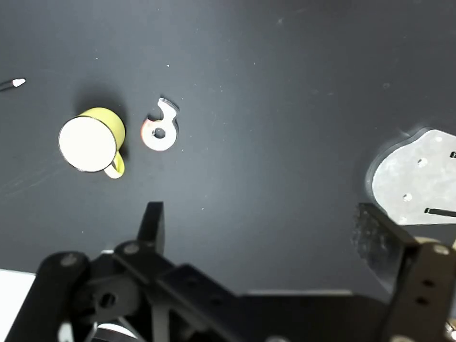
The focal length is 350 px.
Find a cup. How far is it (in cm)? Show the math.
Location: (91, 134)
Edge pixels: (91, 171), (92, 109)
Span in pixels = sqrt((92 - 91)^2 + (171 - 109)^2) = 62 px
Actual span: about 10.7 cm
Depth = focal length * actual span / span in pixels = 350 * 10.7 / 62 = 60.4 cm
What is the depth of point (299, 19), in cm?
55.2
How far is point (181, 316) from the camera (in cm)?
8.8
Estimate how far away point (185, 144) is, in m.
0.642
